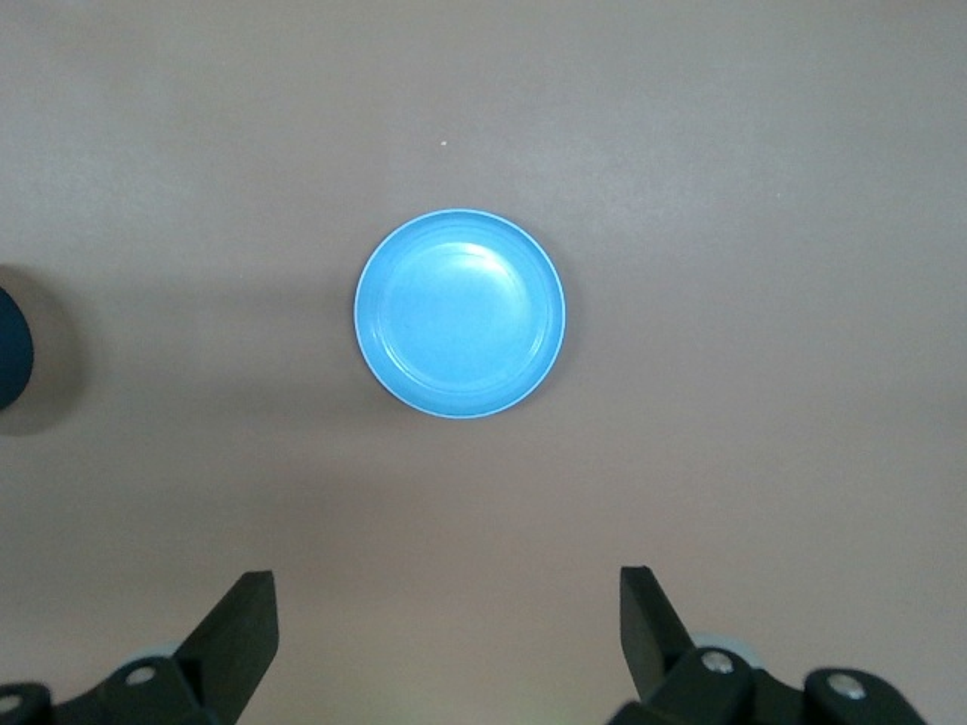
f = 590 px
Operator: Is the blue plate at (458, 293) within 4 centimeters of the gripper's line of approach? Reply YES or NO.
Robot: NO.
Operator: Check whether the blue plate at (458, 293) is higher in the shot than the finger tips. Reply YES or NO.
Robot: YES.
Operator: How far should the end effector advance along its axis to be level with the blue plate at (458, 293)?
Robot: 406 millimeters.
